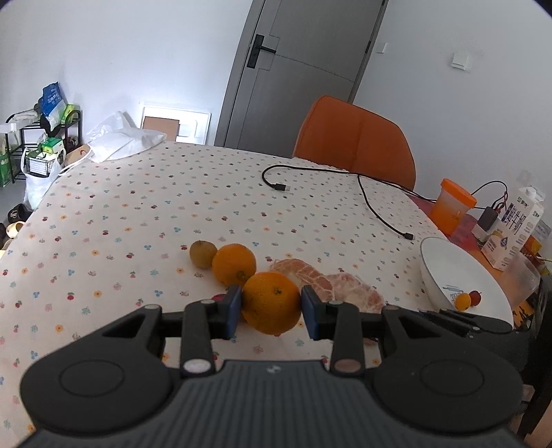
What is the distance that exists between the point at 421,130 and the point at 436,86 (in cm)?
26.5

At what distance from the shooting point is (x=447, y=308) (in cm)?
24.2

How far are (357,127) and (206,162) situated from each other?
0.591 m

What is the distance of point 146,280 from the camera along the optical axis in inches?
8.10

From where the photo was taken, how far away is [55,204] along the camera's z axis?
0.231m

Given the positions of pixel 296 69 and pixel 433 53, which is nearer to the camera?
pixel 433 53

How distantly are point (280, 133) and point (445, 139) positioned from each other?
3.631ft

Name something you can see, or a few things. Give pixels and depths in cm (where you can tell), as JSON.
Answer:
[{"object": "orange chair", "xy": [355, 141], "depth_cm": 80.5}, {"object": "patterned tablecloth", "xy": [145, 207], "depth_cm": 28.5}, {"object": "black cable", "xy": [368, 204]}, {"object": "grey door", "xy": [297, 69], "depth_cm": 145.8}, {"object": "orange-lidded jar", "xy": [452, 207], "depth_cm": 48.3}, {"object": "white bag", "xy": [121, 141], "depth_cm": 34.8}]

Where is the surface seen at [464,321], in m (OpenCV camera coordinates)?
(0.175, 0.084, 0.176)

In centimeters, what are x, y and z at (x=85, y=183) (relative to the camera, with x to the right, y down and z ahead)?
(-26.2, -6.6, 28.4)

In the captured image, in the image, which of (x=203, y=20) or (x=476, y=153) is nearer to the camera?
(x=476, y=153)

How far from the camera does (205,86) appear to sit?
1426 millimetres

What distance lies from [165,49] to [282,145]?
1.071 metres

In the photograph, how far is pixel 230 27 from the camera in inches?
47.55

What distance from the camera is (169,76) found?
1.324m

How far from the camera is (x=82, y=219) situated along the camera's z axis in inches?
9.16

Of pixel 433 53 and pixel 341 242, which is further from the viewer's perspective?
pixel 433 53

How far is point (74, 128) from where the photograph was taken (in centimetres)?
126.0
